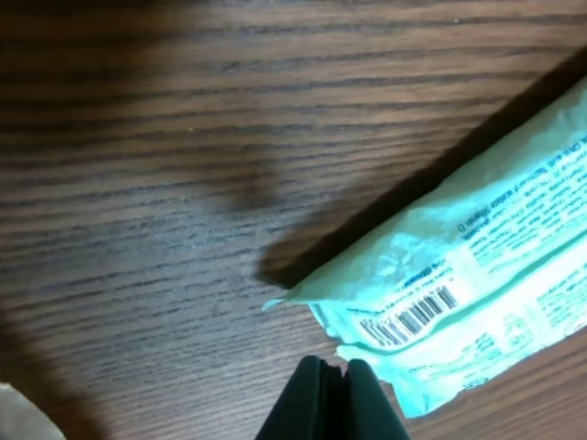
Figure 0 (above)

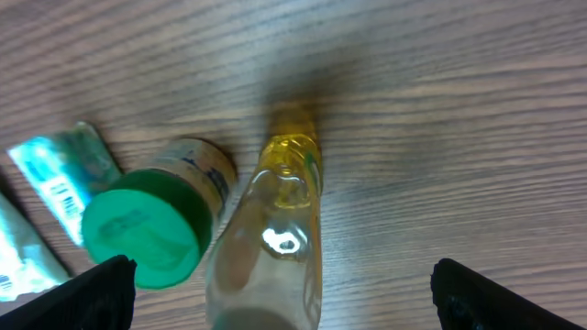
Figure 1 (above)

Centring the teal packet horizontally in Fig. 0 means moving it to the left.
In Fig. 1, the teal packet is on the left.
